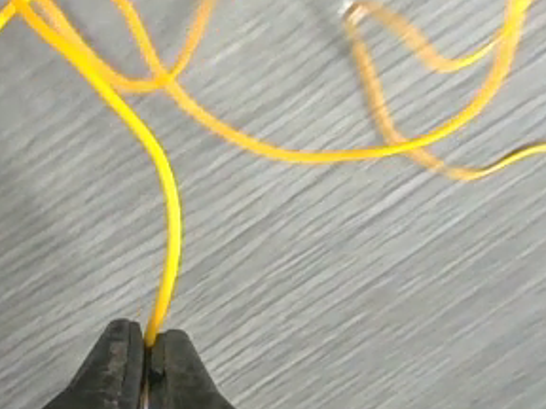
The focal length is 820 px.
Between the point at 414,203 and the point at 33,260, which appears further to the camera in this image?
the point at 414,203

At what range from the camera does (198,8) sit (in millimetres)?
208

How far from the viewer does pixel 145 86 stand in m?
0.209

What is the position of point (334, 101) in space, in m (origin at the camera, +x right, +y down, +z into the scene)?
(0.015, -0.027, 0.223)

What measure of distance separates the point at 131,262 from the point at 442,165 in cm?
8.9

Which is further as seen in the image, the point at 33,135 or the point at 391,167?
the point at 391,167

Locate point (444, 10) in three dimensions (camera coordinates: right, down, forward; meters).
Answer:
(0.044, -0.050, 0.225)

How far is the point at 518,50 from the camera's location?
9.17 inches

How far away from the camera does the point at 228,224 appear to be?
222 millimetres

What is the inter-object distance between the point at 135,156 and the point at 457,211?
3.61 inches

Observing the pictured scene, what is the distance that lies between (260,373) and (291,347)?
0.038 ft

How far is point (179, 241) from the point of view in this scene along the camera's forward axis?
8.60 inches

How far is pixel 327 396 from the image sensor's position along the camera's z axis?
0.241m

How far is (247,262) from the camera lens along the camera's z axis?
226 millimetres

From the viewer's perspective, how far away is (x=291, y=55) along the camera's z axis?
0.712 feet

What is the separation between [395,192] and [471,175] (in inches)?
0.87

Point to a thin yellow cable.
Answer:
[110,106]
